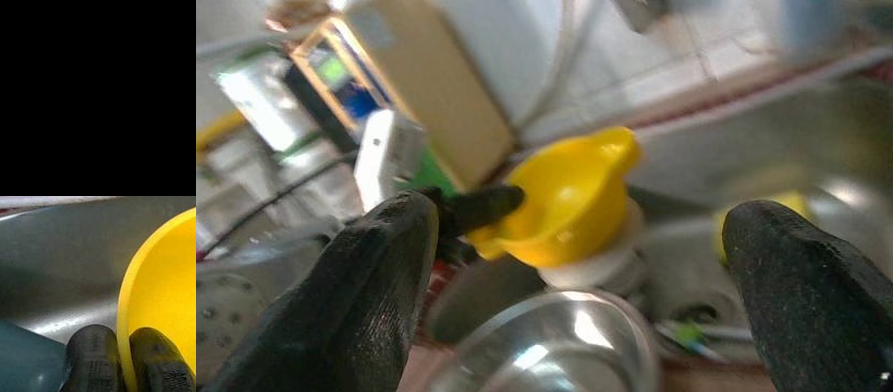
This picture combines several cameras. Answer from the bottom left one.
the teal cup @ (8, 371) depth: 278 mm
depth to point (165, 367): 71 mm
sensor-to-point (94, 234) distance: 326 mm
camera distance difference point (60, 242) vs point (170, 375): 252 mm
